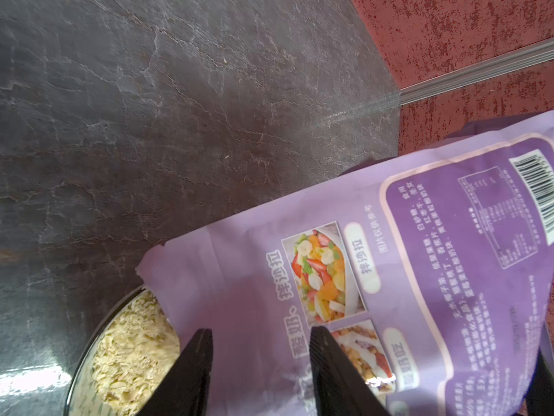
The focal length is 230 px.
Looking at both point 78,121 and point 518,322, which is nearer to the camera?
point 518,322

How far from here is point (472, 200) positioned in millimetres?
117

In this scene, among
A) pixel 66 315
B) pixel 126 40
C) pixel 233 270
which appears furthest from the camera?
pixel 126 40

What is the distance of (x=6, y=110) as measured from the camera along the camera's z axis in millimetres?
127

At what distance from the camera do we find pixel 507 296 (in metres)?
0.111

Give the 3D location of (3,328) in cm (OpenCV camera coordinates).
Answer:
(-16.0, 6.6, 12.5)

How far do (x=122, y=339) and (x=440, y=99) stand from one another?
88.5 centimetres

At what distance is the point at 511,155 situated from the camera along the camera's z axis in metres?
0.123

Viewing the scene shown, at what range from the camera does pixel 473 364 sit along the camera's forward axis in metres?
0.104

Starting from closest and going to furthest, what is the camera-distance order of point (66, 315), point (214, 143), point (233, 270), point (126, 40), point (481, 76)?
point (233, 270)
point (66, 315)
point (126, 40)
point (214, 143)
point (481, 76)

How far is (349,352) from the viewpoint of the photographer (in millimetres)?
101

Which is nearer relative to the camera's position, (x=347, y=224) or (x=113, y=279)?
(x=347, y=224)

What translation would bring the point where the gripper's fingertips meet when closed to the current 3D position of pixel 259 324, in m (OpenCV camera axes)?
(-0.002, -0.001, 0.010)

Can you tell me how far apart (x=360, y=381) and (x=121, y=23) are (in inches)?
10.05

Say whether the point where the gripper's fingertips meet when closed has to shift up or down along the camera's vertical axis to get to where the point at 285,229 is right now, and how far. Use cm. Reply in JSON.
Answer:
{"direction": "up", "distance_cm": 4.0}

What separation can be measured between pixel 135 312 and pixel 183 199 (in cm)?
10.4

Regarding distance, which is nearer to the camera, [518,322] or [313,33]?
[518,322]

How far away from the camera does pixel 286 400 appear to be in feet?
0.326

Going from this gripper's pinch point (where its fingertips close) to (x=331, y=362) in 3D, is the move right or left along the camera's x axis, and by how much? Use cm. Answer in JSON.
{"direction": "right", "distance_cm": 2.4}

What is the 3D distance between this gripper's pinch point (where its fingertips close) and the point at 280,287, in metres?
0.021

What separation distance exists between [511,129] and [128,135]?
241mm

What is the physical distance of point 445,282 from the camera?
106 mm

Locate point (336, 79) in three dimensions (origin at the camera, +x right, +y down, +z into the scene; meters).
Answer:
(0.106, -0.218, 0.431)

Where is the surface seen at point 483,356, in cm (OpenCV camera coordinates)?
(8.6, 5.8, 10.5)

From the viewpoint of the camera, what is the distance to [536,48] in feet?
1.908

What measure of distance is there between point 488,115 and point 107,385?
866 millimetres

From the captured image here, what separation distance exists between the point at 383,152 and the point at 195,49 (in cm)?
51.4
